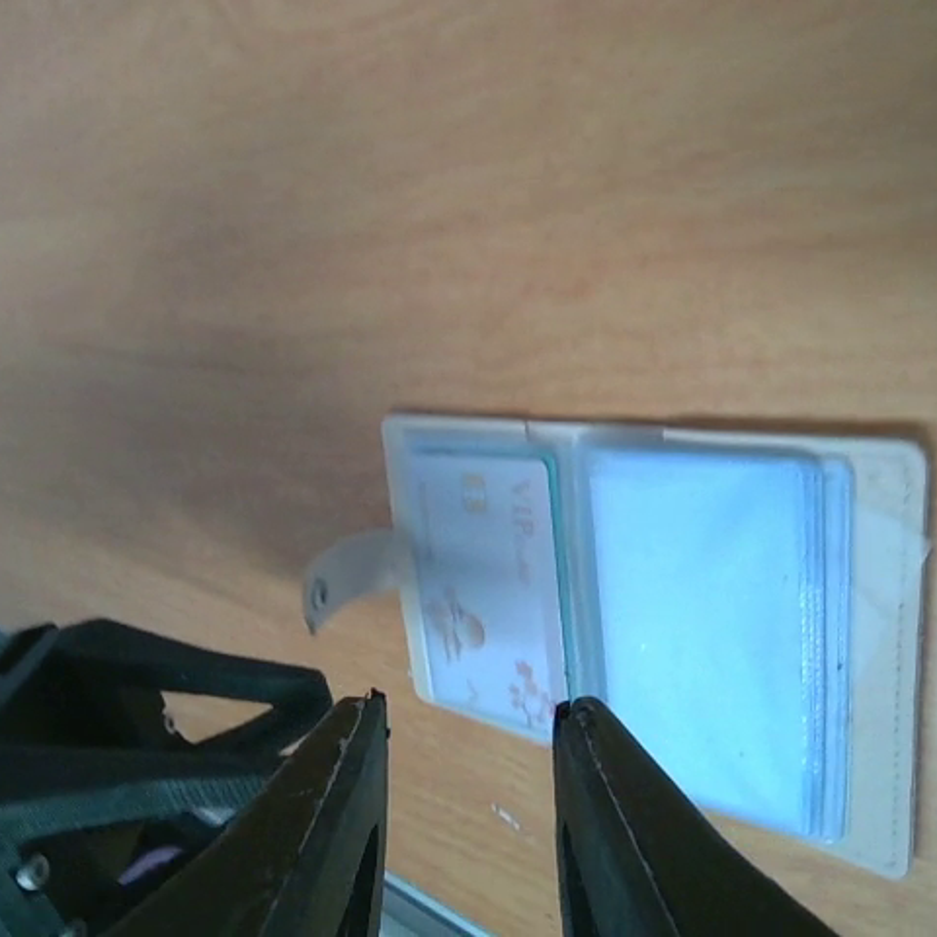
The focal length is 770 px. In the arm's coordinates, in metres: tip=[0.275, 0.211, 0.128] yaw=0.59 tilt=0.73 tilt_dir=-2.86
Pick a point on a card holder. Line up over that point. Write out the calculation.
Card holder: pixel (719, 584)
Spot straight below the gripper: (780, 523)
Error right in the picture ≈ -0.012 m
Error up in the picture ≈ -0.018 m
Picture right, in the arm's axes = (cos(yaw), sin(yaw)) = (cos(0.59), sin(0.59)) = (0.831, 0.556)
Picture up, in the arm's axes = (-sin(yaw), cos(yaw)) = (-0.556, 0.831)
Move = error right × picture right + error up × picture up = -0.012 × (0.831, 0.556) + (-0.018) × (-0.556, 0.831) = (0.000, -0.022) m
New position = tip + move = (0.275, 0.211) + (0.000, -0.022) = (0.275, 0.189) m
Length of the move = √(0.000² + (-0.022)²) = 0.022 m
Lined up before moving (within 0.02 m)? 0.022 ≥ 0.02, so no
